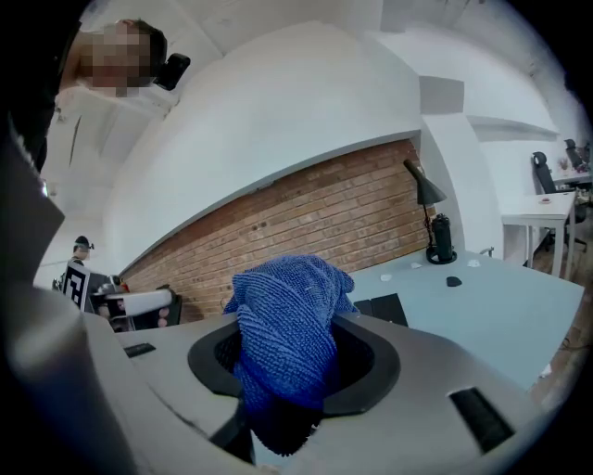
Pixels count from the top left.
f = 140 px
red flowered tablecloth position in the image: Not in frame
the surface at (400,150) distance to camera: 26.0 inches
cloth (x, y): (287,333)
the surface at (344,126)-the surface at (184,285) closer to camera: The surface at (344,126)
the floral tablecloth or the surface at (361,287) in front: No floral tablecloth visible
